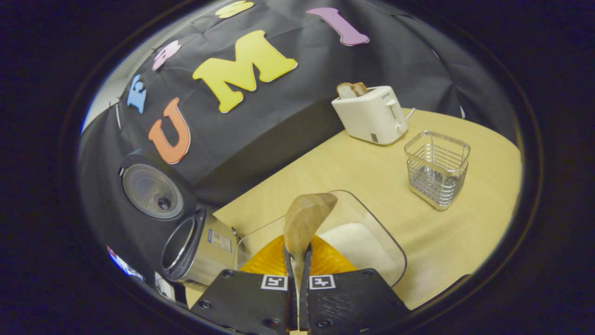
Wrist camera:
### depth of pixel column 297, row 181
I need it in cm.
49.6 centimetres.

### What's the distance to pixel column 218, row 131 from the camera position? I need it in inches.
21.6 inches.

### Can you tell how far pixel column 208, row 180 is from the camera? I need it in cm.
67.8 centimetres.

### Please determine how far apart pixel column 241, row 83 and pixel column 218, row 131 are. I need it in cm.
24.2 centimetres.

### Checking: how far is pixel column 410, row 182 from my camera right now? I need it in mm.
225 millimetres.

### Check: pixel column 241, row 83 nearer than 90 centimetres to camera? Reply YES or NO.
YES.

